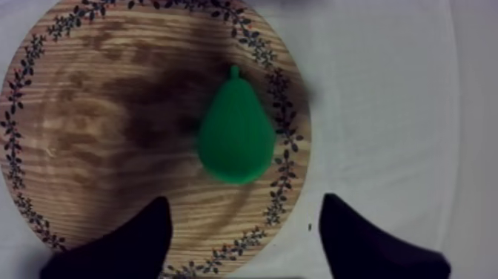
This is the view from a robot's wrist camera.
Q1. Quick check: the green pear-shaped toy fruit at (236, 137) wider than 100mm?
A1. no

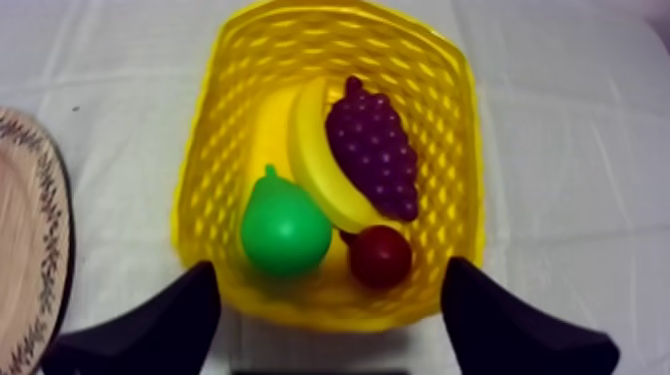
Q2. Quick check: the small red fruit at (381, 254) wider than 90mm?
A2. no

